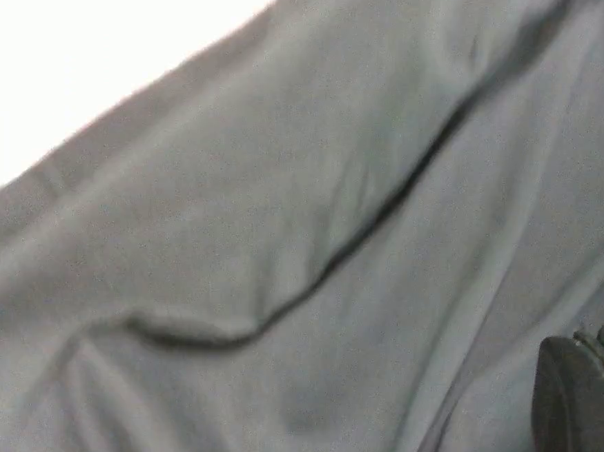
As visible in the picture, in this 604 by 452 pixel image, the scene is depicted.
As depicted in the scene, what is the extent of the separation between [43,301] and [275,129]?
0.094 m

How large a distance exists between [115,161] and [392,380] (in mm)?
117

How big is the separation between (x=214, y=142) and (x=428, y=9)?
3.30 inches

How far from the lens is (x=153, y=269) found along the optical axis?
0.209 m

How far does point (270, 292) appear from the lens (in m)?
0.204

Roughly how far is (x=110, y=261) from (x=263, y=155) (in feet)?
0.200

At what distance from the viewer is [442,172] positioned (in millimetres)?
203

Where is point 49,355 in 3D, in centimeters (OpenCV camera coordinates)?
(-8.1, 4.2, 20.9)

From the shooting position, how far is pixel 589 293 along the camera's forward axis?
0.637 ft

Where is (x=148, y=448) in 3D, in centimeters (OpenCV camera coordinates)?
(-4.7, 6.9, 19.9)

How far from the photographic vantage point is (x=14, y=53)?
22.9 cm

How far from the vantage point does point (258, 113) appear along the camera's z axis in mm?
209

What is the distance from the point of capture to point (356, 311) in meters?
0.198

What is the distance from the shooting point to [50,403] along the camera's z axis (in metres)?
0.207

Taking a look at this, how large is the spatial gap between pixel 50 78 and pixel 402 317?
0.481ft

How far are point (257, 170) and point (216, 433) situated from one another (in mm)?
85

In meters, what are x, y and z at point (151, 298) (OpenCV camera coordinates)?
(-0.049, 0.024, 0.208)

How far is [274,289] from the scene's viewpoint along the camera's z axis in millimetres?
204
